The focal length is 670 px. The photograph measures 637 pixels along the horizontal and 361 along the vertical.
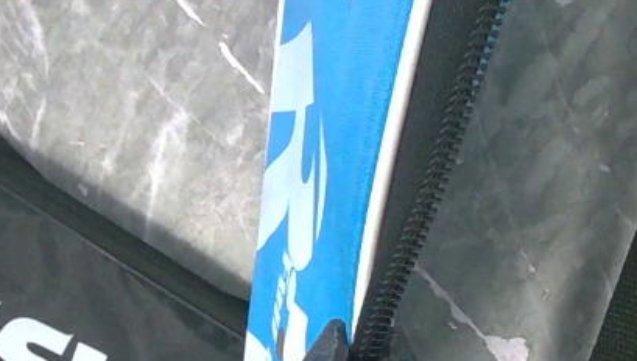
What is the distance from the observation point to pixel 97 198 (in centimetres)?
34.3

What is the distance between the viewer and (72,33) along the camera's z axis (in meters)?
0.344

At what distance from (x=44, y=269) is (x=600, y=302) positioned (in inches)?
9.96

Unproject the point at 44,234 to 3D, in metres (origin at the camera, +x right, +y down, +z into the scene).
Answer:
(-0.126, 0.026, 0.329)

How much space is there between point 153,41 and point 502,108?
0.535 ft

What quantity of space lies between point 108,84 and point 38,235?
3.08 inches

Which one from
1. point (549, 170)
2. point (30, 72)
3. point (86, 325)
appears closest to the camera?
point (549, 170)

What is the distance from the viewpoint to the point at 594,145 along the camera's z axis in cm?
25.8

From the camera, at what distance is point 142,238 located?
335 millimetres

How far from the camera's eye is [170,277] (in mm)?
308

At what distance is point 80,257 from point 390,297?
0.236 meters

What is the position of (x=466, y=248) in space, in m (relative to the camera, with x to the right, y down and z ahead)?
(0.063, 0.029, 0.277)

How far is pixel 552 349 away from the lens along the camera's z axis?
0.265 meters

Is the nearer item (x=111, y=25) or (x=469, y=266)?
(x=469, y=266)

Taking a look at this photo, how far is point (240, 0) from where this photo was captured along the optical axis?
311 mm

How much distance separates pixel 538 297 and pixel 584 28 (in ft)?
0.356

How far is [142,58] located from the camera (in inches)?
13.01

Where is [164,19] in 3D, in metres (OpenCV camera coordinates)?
(-0.068, -0.072, 0.326)

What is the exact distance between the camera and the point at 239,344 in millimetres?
297

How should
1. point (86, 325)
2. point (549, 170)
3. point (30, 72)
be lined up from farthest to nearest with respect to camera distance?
1. point (30, 72)
2. point (86, 325)
3. point (549, 170)

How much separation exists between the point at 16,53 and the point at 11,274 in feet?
0.355

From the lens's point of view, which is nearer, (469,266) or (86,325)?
(469,266)
